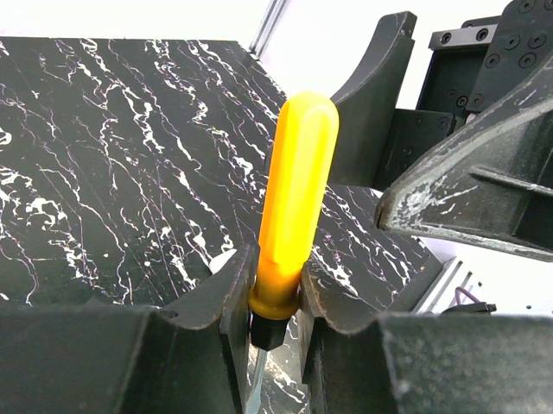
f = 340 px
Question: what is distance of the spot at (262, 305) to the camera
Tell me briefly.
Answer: 114 mm, roughly.

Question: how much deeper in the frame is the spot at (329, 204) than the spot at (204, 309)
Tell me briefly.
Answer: Just about 578 mm.

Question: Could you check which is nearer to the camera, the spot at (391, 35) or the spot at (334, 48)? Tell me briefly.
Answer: The spot at (391, 35).

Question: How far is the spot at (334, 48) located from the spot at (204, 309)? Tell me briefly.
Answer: Close to 811 mm.

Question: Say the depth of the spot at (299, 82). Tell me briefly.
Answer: Roughly 863 mm from the viewpoint.

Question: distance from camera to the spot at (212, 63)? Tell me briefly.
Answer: Close to 752 mm.

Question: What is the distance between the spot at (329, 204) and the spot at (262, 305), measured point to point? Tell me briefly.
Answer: The distance is about 554 mm.

